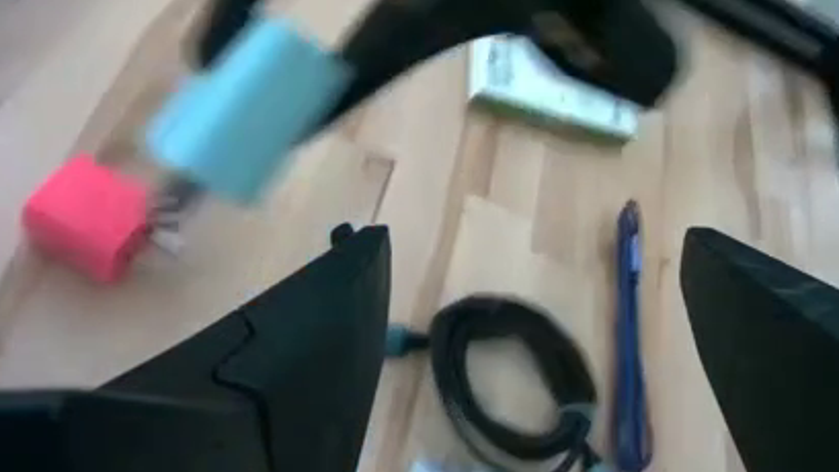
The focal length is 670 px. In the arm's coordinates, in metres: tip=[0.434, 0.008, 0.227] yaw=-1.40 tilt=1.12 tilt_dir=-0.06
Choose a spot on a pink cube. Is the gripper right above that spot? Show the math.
Pink cube: pixel (87, 220)
Where the gripper would land: below the image
Offset right in the image ≈ -0.094 m
Offset up in the image ≈ 0.083 m
Image right, in the arm's axes = (cos(yaw), sin(yaw)) = (cos(-1.40), sin(-1.40)) = (0.170, -0.985)
Image up, in the arm's axes = (-sin(yaw), cos(yaw)) = (0.985, 0.170)
Move = offset right × image right + offset up × image up = -0.094 × (0.170, -0.985) + 0.083 × (0.985, 0.170) = (0.066, 0.107) m
New position = tip + move = (0.434, 0.008) + (0.066, 0.107) = (0.500, 0.115) m
Distance to move = √(0.066² + 0.107²) = 0.126 m
Lined up (within 0.02 m)? 0.126 ≥ 0.02, so no
